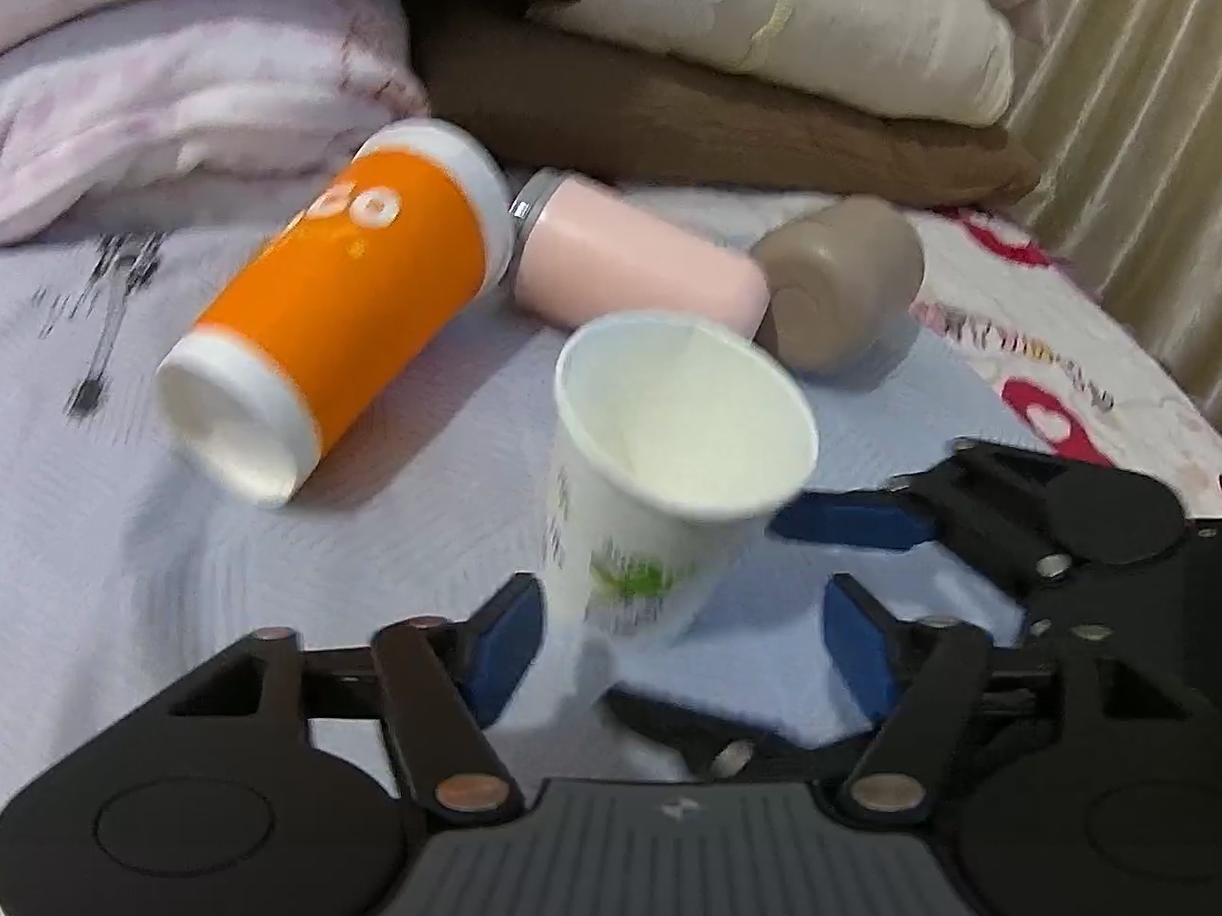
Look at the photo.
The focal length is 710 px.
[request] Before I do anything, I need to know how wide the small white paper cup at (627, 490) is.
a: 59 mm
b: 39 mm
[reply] a
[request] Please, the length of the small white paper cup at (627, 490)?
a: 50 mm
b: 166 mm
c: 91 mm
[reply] c
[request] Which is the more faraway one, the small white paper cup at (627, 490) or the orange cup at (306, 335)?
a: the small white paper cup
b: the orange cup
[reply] b
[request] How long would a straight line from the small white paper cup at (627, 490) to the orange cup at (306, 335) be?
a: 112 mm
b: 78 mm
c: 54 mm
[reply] a
